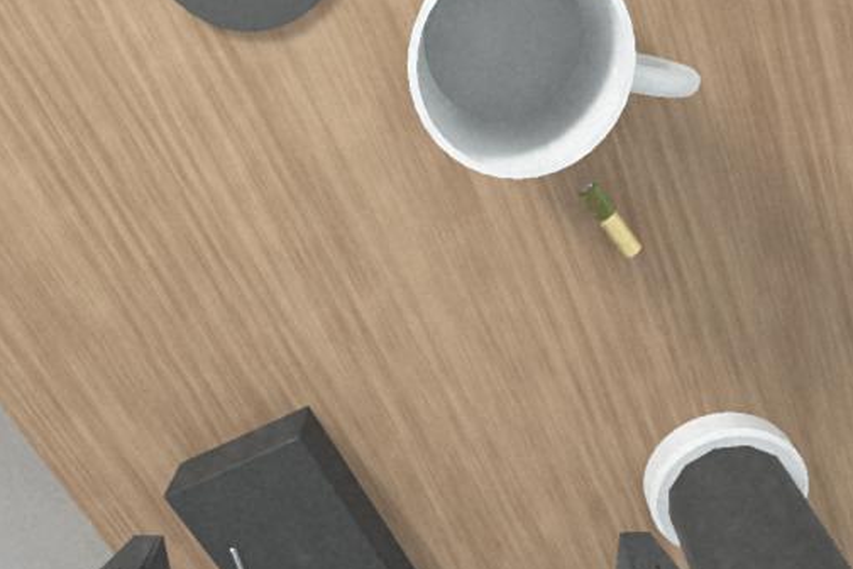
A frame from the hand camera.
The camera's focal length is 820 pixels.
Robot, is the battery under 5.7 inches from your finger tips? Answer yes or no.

no

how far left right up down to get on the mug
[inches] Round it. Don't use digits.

two inches right / one inch up

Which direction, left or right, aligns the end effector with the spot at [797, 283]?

right

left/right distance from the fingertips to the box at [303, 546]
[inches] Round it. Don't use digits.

three inches left

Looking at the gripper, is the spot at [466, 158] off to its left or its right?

right

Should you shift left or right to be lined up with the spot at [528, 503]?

right

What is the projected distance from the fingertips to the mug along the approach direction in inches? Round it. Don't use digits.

twelve inches

